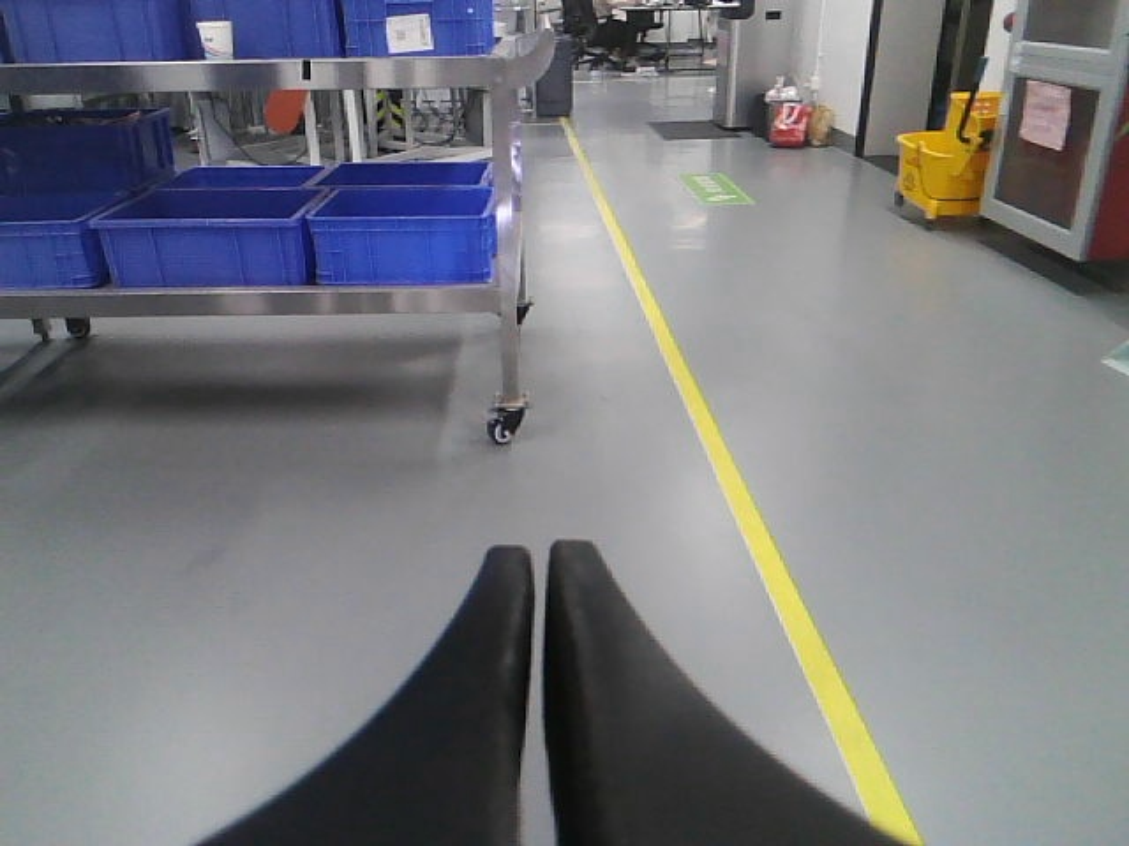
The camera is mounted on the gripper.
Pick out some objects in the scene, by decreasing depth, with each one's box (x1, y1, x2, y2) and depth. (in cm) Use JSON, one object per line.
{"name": "yellow mop bucket", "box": [894, 60, 1002, 220], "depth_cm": 364.9}
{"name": "blue plastic bin", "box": [314, 160, 492, 187], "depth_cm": 236.9}
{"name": "blue plastic bin", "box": [161, 166, 323, 190], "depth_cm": 234.9}
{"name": "blue plastic bin", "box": [0, 109, 175, 194], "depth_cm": 213.2}
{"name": "blue plastic bin", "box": [309, 187, 497, 286], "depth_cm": 192.8}
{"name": "blue plastic bin", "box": [92, 189, 321, 287], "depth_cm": 190.9}
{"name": "blue plastic bin", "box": [0, 192, 120, 289], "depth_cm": 190.5}
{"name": "white cup", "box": [196, 21, 235, 60], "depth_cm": 179.7}
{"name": "metal rolling cart", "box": [0, 30, 554, 444], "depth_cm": 172.4}

